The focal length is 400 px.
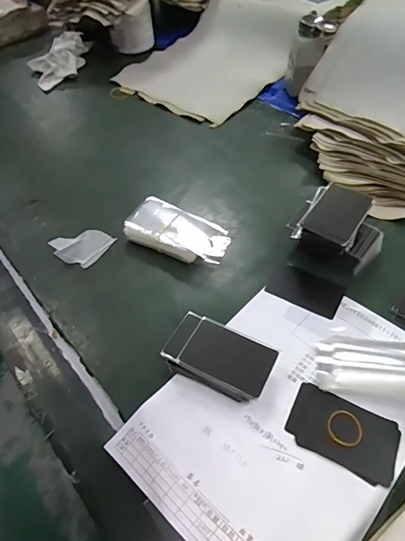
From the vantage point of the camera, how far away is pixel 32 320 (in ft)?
1.57

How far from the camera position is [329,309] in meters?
0.46

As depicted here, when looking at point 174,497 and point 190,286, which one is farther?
point 190,286

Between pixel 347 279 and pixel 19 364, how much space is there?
1.283ft

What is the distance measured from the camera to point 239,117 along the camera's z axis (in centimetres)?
73.0

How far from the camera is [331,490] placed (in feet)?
1.13

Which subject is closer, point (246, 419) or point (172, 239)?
point (246, 419)

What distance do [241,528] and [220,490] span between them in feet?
0.11

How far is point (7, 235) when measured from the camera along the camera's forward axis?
0.56 metres

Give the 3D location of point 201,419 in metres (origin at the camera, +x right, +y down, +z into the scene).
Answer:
(-0.001, 0.143, 0.385)

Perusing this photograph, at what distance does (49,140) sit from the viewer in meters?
0.71

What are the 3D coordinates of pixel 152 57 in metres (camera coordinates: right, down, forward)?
(-0.112, -0.481, 0.911)

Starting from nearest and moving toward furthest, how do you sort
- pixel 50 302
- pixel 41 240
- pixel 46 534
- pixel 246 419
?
pixel 246 419 < pixel 50 302 < pixel 41 240 < pixel 46 534

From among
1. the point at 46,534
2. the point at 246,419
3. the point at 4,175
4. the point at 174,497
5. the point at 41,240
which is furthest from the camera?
the point at 46,534

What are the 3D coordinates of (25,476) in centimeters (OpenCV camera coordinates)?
(-46.9, 54.7, 106.8)

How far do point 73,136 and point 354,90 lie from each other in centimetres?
47.1

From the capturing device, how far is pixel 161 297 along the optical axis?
479 millimetres

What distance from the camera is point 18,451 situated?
3.690 feet

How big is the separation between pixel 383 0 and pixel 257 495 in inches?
28.99

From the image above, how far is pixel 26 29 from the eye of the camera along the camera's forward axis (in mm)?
1042

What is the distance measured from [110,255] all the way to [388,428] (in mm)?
370

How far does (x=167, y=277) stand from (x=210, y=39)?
70.1 centimetres
